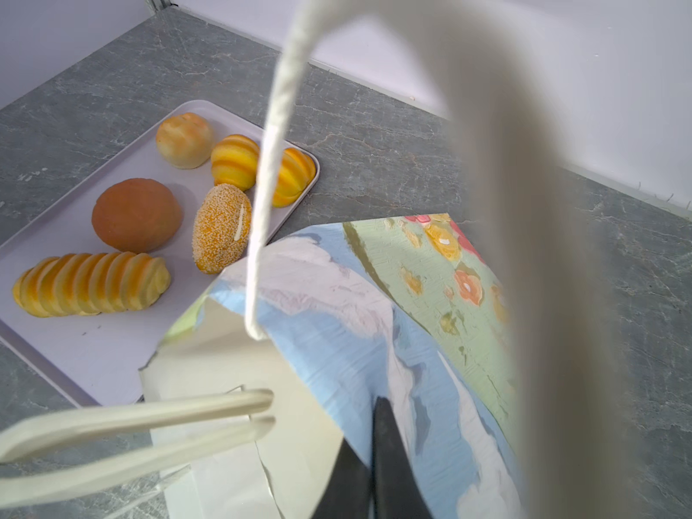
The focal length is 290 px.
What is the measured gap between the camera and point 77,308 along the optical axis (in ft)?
1.122

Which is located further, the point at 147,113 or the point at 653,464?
the point at 147,113

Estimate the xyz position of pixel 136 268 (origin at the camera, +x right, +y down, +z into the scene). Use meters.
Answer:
(-0.231, 0.009, 0.345)

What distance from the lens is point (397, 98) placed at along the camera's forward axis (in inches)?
20.59

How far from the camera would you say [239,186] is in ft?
1.375

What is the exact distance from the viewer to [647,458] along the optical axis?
290 mm

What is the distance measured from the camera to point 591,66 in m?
0.369

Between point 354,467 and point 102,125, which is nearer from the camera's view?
point 354,467

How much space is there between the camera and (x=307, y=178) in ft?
1.368

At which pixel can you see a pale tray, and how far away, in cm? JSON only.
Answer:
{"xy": [84, 359], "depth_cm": 34.6}

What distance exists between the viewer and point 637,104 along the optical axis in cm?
37.3

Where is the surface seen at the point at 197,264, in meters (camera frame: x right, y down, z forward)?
(-0.175, 0.004, 0.362)

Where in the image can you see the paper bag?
(354, 315)

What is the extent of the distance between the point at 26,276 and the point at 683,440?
28.66 inches

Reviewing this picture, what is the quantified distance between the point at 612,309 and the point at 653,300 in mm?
62

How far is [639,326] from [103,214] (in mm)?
675

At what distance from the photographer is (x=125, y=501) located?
29.5 centimetres

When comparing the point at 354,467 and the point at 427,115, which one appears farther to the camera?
the point at 427,115

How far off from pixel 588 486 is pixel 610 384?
0.104 meters
